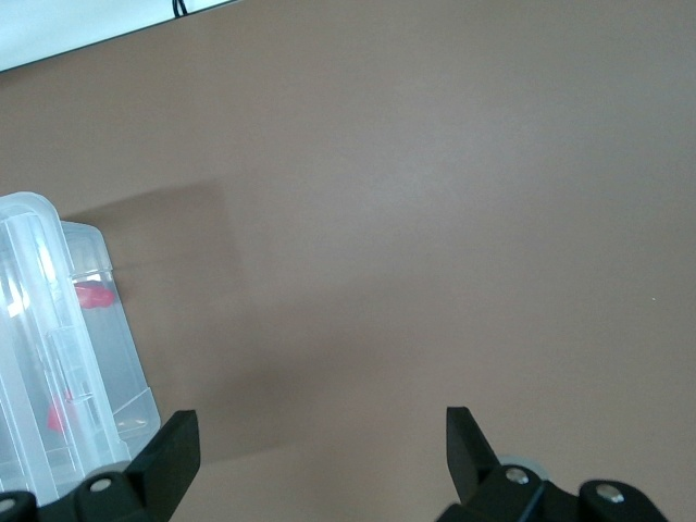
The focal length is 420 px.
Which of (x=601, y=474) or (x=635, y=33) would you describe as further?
(x=601, y=474)

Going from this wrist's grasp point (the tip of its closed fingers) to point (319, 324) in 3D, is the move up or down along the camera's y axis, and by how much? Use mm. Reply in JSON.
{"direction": "down", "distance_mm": 33}

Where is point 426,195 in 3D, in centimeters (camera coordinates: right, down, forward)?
(11.0, -9.8, 60.9)

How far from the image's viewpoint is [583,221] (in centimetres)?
60.4

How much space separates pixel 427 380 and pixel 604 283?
0.963ft

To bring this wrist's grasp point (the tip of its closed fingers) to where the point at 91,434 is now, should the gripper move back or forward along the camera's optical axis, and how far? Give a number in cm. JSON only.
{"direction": "forward", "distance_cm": 30.0}

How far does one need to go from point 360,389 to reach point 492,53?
1.716ft

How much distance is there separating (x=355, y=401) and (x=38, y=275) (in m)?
0.437

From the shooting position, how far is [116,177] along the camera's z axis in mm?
621

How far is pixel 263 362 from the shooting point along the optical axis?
63.6 centimetres

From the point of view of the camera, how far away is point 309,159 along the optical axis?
0.611 m

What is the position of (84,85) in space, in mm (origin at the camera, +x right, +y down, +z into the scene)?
(-392, -261, 613)

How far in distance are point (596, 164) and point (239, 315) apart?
1.850ft

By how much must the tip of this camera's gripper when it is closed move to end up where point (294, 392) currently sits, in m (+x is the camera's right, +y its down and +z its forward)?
(-0.075, 0.136, 0.474)

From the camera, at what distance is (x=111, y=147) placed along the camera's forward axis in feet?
2.028

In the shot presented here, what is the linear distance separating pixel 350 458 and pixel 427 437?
122 mm

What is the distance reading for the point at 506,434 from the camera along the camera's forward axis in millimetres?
630

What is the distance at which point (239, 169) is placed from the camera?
0.615 m

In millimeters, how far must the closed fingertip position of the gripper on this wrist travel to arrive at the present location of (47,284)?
432

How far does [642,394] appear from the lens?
61.9cm

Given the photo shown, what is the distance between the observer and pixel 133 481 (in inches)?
4.44

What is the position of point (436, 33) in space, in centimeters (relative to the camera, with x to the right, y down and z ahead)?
(12.1, -32.5, 59.1)

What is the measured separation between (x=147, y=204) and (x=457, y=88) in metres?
0.483
